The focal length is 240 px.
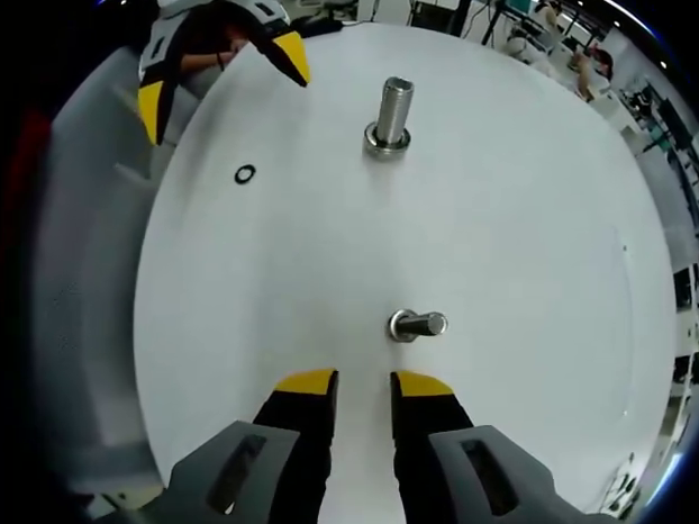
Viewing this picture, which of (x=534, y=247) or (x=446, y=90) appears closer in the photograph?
(x=534, y=247)

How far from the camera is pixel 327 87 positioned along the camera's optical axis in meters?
0.208

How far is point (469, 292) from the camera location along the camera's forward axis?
0.489 feet

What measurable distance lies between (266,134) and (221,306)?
15.2 cm

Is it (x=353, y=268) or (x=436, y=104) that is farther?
(x=436, y=104)

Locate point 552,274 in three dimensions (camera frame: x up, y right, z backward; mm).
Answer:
(-10, 178, -154)

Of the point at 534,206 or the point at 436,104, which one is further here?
the point at 436,104

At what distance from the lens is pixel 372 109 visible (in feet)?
0.643

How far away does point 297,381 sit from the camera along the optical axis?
0.294ft

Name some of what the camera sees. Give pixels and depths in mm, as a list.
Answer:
- small bolt (412, 326): 108 mm
- large bolt (389, 118): 142 mm

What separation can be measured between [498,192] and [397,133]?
10.2cm

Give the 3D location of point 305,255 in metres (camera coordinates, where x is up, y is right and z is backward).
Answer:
(0.004, -0.029, -0.155)

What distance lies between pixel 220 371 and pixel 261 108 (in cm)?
24.2

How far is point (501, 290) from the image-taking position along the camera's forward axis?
15.0 cm

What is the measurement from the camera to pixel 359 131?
18.7cm

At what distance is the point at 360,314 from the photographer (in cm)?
14.5

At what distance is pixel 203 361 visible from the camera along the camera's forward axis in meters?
0.133

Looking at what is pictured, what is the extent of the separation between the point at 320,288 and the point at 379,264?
4.0 centimetres
